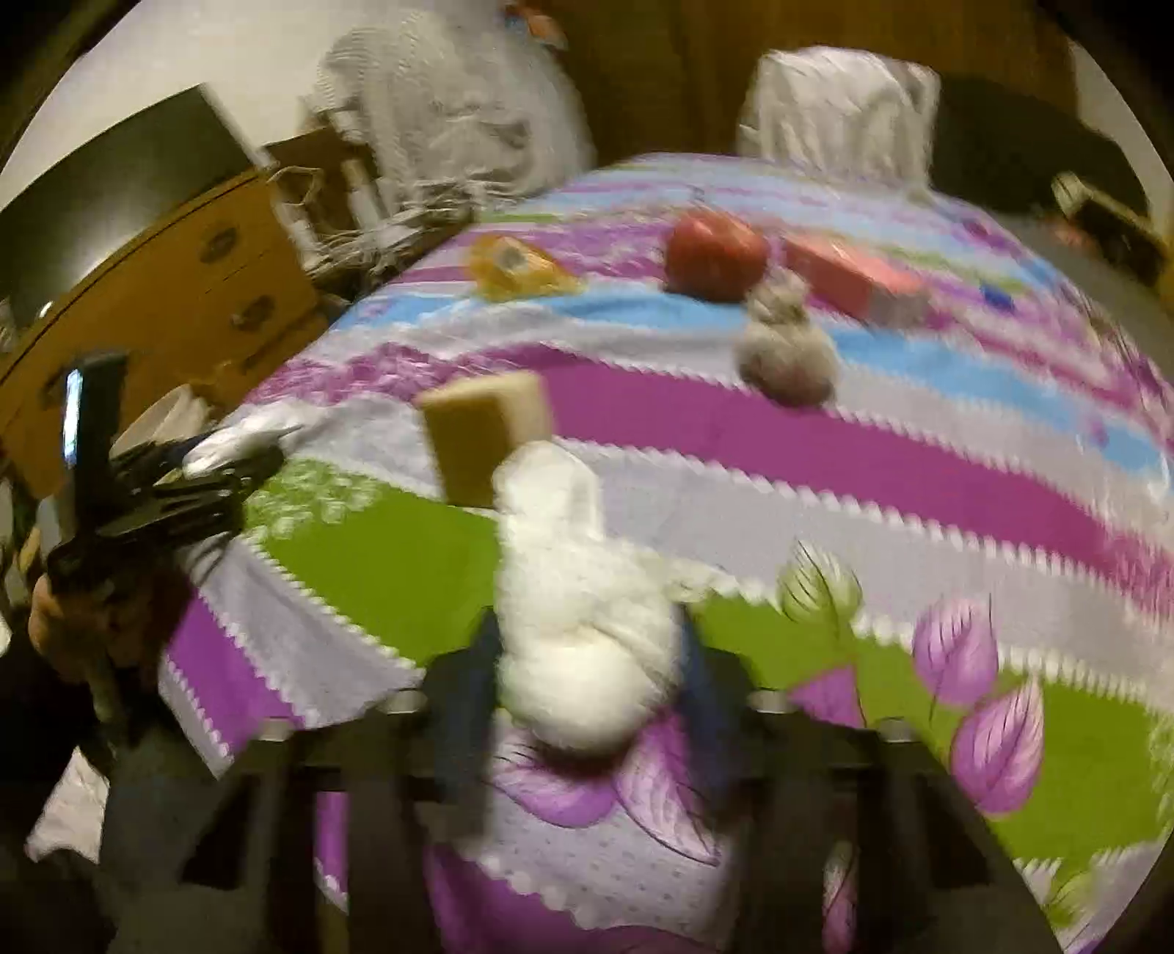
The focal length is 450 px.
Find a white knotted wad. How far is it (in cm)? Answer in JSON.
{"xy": [580, 610], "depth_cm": 10.1}
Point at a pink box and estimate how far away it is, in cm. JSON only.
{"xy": [855, 283], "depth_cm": 24.3}
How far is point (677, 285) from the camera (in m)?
0.281
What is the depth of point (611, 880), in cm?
7.6
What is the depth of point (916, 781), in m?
0.050
